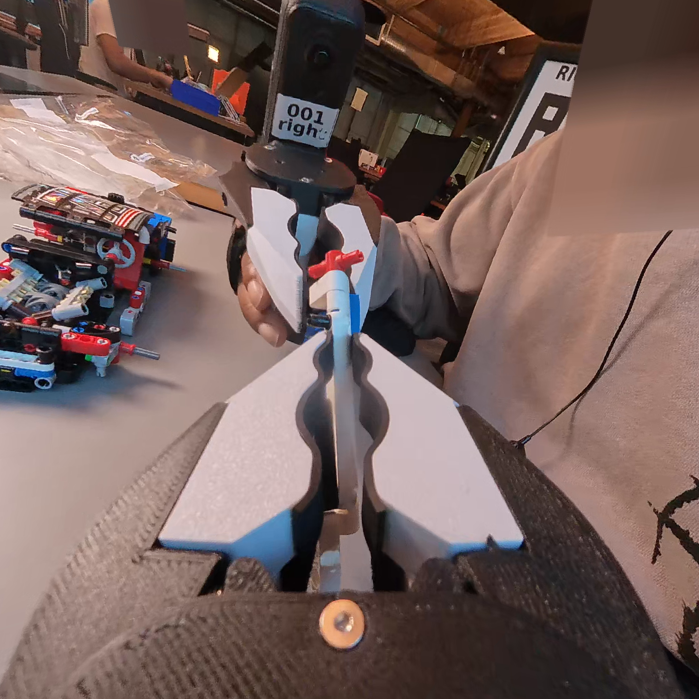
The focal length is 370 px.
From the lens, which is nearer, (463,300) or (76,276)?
(76,276)

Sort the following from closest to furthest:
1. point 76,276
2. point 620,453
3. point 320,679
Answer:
point 320,679, point 620,453, point 76,276

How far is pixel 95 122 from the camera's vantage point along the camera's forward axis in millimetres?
545

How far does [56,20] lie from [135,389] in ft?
10.104

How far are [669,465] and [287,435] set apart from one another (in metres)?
0.209

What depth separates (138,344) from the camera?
26.7 centimetres

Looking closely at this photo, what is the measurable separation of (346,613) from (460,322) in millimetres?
439

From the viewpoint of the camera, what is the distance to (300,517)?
67 mm

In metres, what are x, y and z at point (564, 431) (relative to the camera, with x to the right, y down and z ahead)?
(0.138, 0.054, 0.238)

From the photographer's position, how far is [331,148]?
4.182 metres

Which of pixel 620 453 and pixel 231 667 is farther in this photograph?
pixel 620 453

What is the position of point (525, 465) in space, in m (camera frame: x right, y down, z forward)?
(0.038, 0.025, 0.079)

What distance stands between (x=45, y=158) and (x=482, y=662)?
0.559 m

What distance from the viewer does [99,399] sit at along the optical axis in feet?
0.691

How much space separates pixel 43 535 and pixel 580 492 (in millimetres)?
271

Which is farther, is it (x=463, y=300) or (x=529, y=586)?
(x=463, y=300)

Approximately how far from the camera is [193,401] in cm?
23.8

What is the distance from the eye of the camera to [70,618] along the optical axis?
0.051 m

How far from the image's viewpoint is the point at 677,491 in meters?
0.182

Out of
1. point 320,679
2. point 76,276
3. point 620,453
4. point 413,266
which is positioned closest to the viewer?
point 320,679

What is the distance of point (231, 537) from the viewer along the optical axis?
0.062 meters

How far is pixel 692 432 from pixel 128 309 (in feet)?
1.151

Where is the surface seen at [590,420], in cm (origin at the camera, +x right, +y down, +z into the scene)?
(14.8, 4.5, 22.8)
